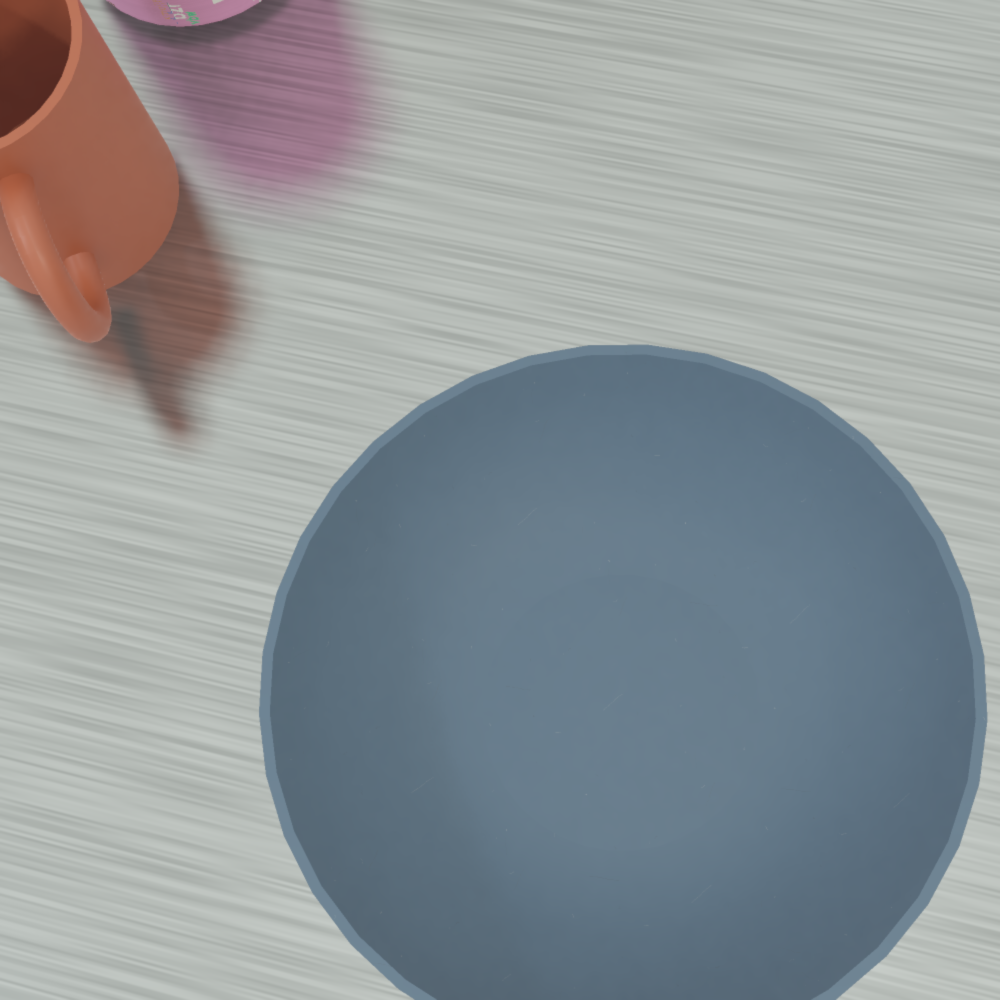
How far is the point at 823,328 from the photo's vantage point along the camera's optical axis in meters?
0.528

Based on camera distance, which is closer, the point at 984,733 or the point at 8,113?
the point at 984,733

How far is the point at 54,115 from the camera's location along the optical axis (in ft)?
1.529

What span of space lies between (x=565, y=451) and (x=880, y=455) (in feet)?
0.301

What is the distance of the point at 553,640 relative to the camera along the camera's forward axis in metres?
0.506

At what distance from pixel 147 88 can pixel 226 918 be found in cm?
27.1

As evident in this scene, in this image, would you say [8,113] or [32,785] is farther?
[8,113]

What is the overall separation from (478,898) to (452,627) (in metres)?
0.079

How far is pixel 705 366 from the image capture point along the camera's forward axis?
478 mm

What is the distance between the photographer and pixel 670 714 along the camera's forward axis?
0.497 m

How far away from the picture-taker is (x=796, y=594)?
0.497 metres

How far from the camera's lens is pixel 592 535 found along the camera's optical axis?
512 millimetres

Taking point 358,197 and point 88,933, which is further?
point 358,197

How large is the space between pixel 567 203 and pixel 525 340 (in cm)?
4.8

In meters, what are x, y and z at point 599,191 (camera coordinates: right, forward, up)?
(0.032, 0.547, 0.098)

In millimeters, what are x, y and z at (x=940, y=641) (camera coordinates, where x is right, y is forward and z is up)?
(118, 462, -38)

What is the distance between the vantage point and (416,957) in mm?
453
